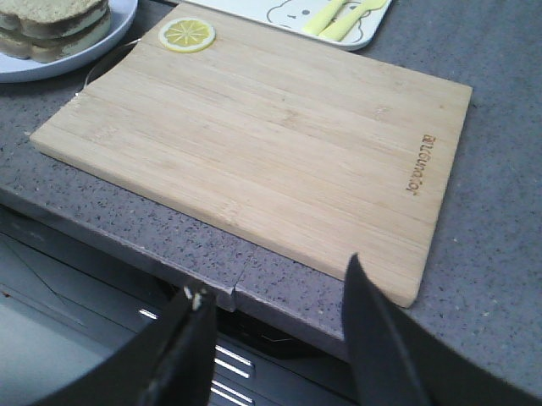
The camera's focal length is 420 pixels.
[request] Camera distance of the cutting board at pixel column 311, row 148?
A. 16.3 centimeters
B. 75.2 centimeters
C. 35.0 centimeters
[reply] C
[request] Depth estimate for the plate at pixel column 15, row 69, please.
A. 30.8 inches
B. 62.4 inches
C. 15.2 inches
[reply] C
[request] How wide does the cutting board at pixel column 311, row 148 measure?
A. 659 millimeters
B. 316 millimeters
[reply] B
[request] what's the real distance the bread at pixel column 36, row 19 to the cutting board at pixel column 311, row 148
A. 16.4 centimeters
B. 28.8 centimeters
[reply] B
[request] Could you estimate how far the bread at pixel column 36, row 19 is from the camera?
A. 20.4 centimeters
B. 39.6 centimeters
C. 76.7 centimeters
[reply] B
